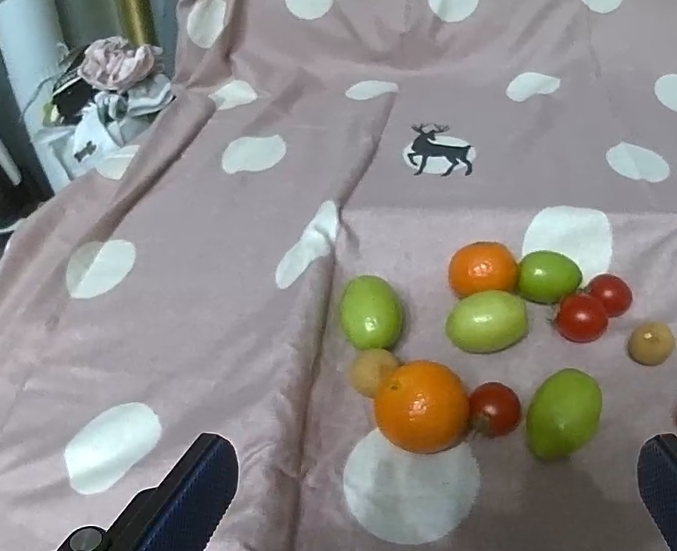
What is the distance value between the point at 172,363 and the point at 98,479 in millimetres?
92

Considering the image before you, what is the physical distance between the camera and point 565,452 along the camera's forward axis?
19.9 cm

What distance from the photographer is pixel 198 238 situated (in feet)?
1.285

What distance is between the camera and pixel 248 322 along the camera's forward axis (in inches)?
12.45

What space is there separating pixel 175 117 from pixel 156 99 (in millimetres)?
166

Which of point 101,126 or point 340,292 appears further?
point 101,126

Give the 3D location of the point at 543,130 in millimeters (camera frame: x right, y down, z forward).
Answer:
(206, -153, 451)

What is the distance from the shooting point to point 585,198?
36.3 centimetres

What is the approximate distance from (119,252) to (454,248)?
283mm

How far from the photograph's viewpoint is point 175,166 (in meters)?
0.484

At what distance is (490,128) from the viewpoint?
0.467m

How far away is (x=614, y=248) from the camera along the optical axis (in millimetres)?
303

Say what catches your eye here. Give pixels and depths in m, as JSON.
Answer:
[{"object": "pink dotted cloth", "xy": [257, 311], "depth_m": 0.322}, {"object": "large orange", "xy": [422, 406], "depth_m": 0.212}]

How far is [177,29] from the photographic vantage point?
1.969ft

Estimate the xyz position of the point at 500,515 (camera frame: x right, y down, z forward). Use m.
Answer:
(0.073, 0.115, 0.199)

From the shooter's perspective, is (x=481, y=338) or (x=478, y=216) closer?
(x=481, y=338)

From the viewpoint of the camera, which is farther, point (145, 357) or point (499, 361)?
point (145, 357)

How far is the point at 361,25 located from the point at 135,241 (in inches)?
15.68
